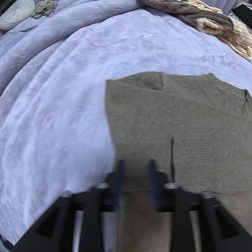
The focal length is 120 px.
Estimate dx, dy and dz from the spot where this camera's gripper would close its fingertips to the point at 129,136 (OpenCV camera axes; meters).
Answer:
(-0.007, -0.028, 0.020)

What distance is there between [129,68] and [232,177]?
0.261 metres

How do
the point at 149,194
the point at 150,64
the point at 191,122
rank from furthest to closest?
the point at 150,64
the point at 191,122
the point at 149,194

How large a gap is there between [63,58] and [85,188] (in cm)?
25.2

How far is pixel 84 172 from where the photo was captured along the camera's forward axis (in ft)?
0.484

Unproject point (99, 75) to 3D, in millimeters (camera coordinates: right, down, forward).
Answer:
(-45, -86, 186)

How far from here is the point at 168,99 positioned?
0.547ft

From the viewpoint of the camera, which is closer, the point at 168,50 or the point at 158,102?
the point at 158,102

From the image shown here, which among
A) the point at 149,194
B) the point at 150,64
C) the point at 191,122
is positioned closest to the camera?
the point at 149,194

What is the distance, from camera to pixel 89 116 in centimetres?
17.0

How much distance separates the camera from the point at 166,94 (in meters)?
0.169

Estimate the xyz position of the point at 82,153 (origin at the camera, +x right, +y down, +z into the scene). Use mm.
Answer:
(-61, 37, 155)

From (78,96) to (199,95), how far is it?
20.0cm

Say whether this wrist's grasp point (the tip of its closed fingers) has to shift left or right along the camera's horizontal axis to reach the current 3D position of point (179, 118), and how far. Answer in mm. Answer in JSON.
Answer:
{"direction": "right", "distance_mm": 64}

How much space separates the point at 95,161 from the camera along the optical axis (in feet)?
0.500

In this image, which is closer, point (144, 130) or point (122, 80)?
point (144, 130)

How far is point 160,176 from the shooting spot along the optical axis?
0.087 meters

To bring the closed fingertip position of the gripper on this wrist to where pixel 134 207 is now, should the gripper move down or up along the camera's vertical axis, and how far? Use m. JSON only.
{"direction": "down", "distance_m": 0.061}

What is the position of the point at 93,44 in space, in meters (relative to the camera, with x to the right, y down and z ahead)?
(-0.073, -0.176, 0.208)

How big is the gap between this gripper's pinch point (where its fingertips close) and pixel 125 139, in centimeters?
3.2

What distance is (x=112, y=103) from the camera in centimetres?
17.0

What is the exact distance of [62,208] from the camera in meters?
0.054

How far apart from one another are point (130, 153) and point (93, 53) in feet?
0.663

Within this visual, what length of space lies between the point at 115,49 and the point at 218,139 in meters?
0.249

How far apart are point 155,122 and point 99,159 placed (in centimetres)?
9.0

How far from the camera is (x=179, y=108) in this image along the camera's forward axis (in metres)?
0.162

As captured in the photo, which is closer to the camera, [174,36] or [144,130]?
[144,130]
